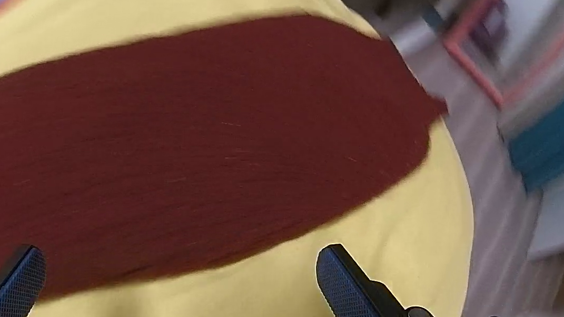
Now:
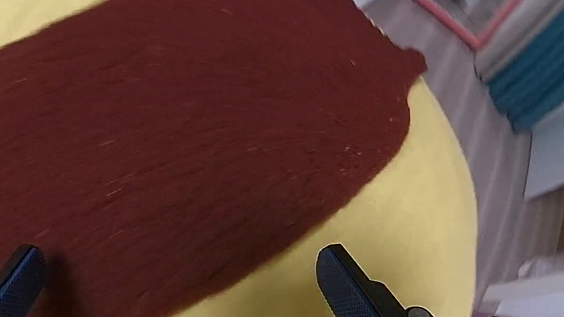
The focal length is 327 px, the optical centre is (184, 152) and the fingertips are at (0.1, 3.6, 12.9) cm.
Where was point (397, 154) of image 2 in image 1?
[409, 175]
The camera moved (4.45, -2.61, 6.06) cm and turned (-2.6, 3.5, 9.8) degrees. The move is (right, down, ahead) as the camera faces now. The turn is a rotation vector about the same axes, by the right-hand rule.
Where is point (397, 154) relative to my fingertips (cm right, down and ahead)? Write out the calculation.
Same point in image 1: (409, 175)
Lens distortion: too large to triangulate
Depth by eye ≈ 15.0 cm
Right of the camera ≈ 11.6 cm
Down from the camera ≈ 0.1 cm
Offset = (right, down, depth) - fingertips = (11.6, 0.1, 15.0) - (0.1, 3.6, 12.9) = (11.5, -3.5, 2.1) cm
Is that point where the fingertips would close? no
